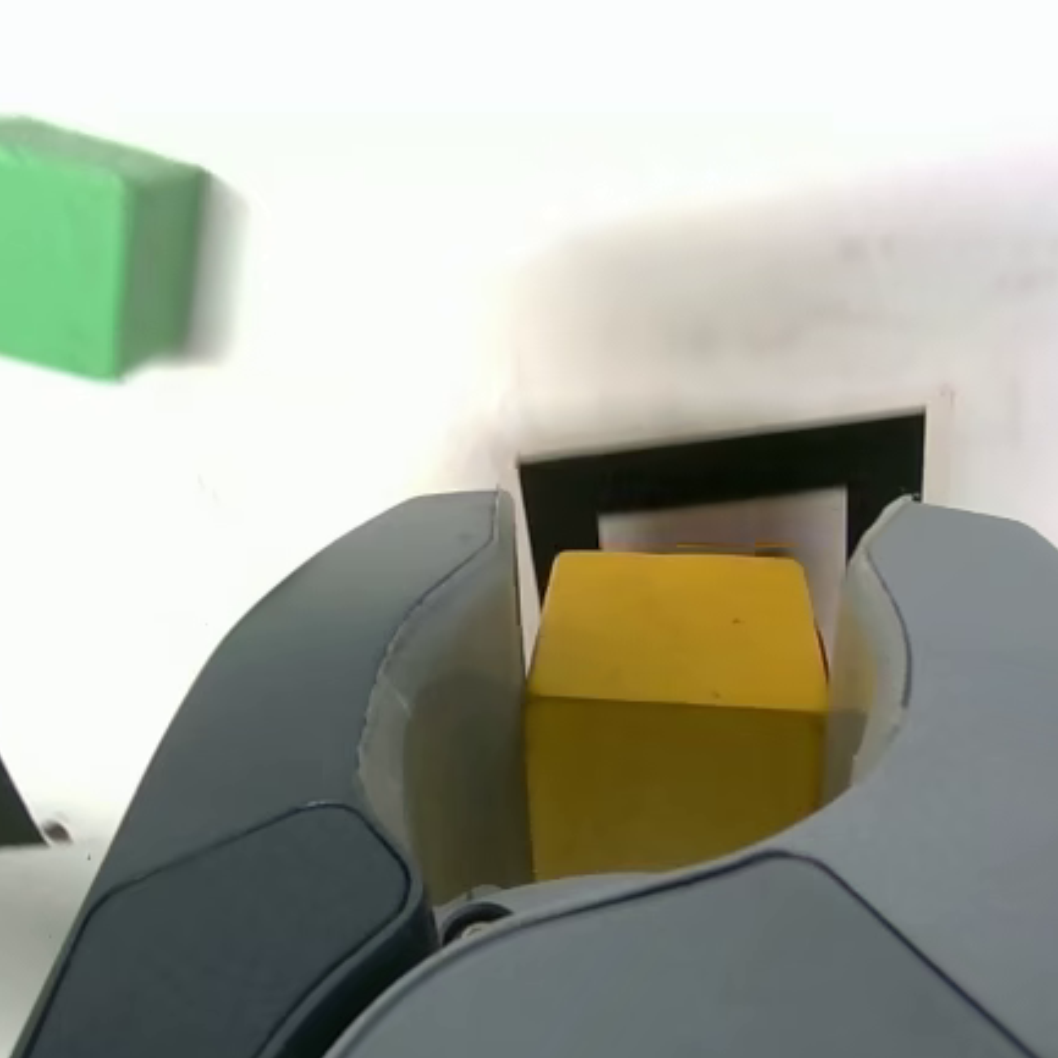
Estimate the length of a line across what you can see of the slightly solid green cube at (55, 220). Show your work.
Physical size ≈ 4.9 cm
Edge pixels: (39, 363), (66, 130)
Size in the image = √((66 - 39)² + (363 - 130)²) = 235 px
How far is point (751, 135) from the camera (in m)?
0.198
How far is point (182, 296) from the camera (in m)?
0.216
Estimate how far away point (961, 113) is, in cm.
19.4
